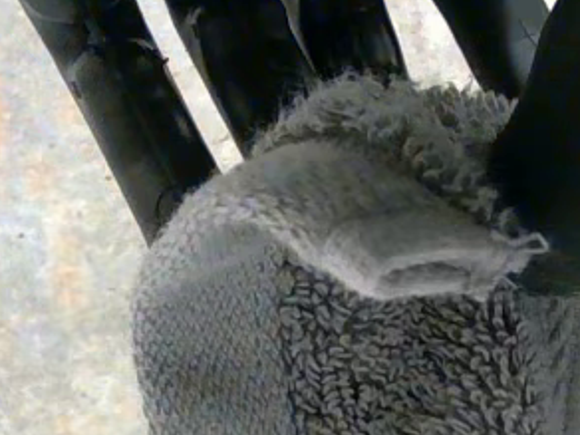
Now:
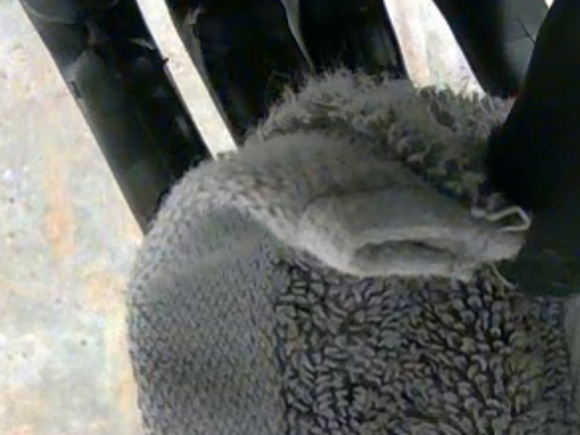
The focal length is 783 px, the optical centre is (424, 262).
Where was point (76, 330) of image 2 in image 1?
[13, 222]
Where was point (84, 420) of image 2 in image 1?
[23, 314]
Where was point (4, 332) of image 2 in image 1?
out of view
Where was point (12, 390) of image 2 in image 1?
out of view
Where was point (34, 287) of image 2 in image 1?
out of view
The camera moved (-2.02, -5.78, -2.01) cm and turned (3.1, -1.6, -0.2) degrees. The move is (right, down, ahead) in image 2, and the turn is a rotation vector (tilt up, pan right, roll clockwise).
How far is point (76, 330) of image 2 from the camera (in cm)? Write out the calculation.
In image 1: (13, 222)
Lens distortion: small
Corrected for the turn = (13, 222) rotated by (-3.1, 1.6, 0.2) degrees = (41, 263)
Disparity in y = 263 - 330 = -67 px
Pixels from centre = 263 - 262 = 1 px
Depth = (focal length · move down - pixels from centre · move ahead) / disparity = (783 · (-5.78) - 1 · (-2.01)) / (-67) = (-4525.74 - (-2.01)) / (-67) = -4523.73 / (-67) = 67.5 cm
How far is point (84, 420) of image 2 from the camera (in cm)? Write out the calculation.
In image 1: (23, 314)
Lens distortion: small
Corrected for the turn = (23, 314) rotated by (-3.1, 1.6, 0.2) degrees = (48, 354)
Disparity in y = 354 - 420 = -66 px
Pixels from centre = 354 - 262 = 92 px
Depth = (focal length · move down - pixels from centre · move ahead) / disparity = (783 · (-5.78) - 92 · (-2.01)) / (-66) = (-4525.74 - (-184.92)) / (-66) = -4340.82 / (-66) = 65.8 cm
